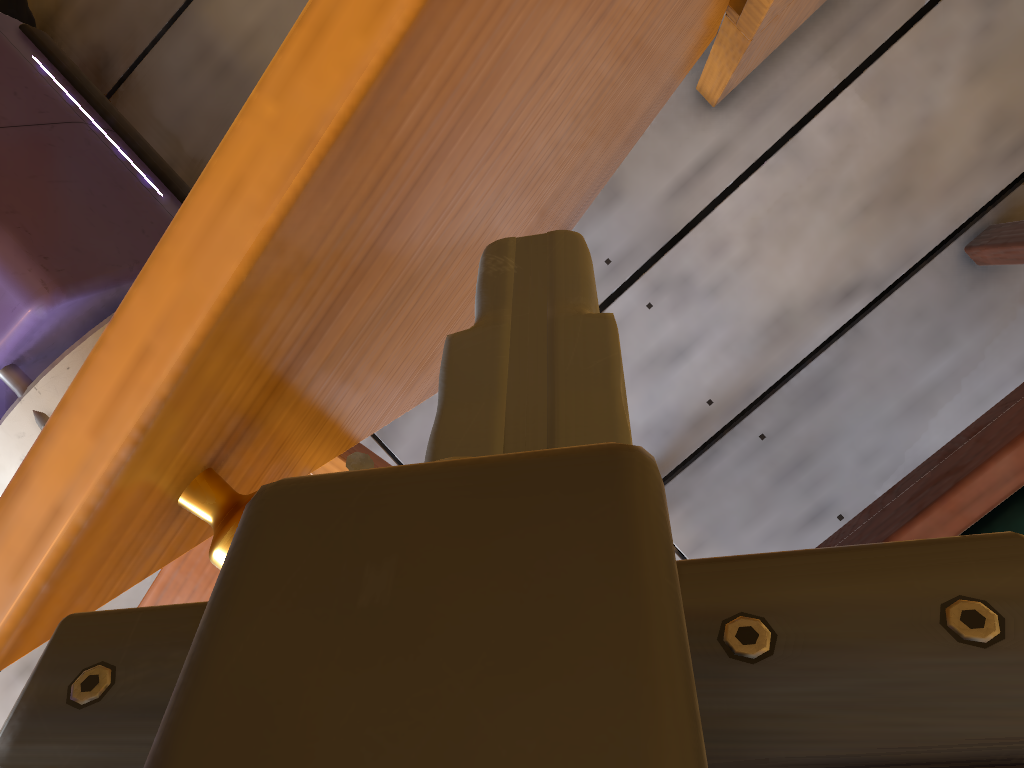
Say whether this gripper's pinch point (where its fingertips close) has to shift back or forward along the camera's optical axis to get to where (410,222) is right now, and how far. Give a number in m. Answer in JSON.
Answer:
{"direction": "forward", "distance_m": 0.055}

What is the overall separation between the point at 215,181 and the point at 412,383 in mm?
288

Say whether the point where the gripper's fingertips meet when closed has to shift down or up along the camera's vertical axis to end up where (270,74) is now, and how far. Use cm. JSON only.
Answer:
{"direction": "up", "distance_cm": 3.5}

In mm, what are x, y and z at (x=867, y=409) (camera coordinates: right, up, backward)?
(402, -29, -891)

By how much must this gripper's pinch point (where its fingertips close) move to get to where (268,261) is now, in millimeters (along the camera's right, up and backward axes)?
(-52, 5, 10)

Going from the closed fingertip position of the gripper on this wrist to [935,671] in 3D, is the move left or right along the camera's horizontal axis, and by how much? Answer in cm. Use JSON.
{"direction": "right", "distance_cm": 2.7}

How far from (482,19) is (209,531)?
17.4cm

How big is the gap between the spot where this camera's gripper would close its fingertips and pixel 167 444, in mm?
84

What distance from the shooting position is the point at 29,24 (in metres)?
0.89

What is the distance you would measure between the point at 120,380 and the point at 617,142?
1.372ft

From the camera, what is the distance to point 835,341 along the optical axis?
0.89m

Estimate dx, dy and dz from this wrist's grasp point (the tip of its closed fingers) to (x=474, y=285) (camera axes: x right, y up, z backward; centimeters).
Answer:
(-2.5, 3.0, -22.8)

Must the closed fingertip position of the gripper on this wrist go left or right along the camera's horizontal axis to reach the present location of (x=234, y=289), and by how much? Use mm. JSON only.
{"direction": "left", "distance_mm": 57}

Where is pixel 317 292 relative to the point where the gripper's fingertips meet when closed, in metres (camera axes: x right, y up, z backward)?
(-0.052, 0.004, -0.027)

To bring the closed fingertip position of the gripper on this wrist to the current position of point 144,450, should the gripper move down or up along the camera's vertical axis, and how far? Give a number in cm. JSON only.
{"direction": "down", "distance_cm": 3.1}

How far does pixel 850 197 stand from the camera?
2.830ft

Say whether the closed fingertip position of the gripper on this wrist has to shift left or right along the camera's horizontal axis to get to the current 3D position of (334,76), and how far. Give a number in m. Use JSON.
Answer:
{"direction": "left", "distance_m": 0.036}

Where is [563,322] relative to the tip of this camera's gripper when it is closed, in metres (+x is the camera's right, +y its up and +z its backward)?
(0.002, -0.008, 0.035)

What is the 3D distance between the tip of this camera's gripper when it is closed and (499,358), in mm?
42

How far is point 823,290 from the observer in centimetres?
87.9
